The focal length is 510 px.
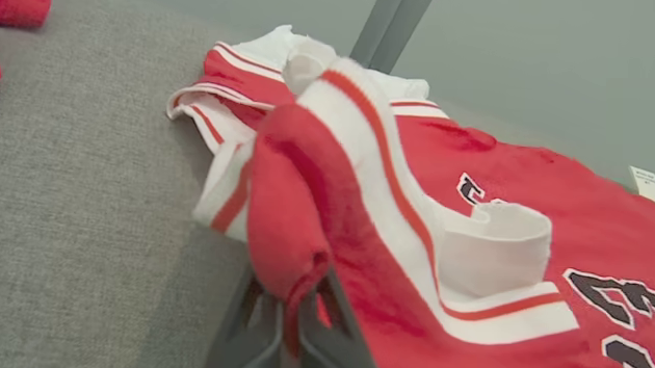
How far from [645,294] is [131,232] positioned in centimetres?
26.4

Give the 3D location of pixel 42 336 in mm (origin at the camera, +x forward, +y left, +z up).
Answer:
(132, 80, -43)

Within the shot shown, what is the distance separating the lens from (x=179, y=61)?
276mm

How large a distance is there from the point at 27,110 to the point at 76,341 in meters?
0.107

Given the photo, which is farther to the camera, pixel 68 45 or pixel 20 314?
pixel 68 45

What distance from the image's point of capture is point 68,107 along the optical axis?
0.680 ft

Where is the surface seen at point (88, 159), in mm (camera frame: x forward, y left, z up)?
(189, 92, 10)

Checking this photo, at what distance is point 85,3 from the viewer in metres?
0.281

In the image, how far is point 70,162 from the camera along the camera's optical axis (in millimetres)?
184

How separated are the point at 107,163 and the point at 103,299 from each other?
6.4 cm

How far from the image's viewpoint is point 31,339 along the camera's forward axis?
13.0cm

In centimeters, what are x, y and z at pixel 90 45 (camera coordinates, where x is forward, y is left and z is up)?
(25.1, 11.8, 7.0)

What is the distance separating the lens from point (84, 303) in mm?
145

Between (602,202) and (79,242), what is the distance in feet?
1.022

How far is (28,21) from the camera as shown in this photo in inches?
9.24

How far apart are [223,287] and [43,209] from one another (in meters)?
0.067

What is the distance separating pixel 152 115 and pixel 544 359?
0.619 ft

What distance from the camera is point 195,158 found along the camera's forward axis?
0.716 ft

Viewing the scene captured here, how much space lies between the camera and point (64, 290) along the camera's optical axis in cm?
14.6
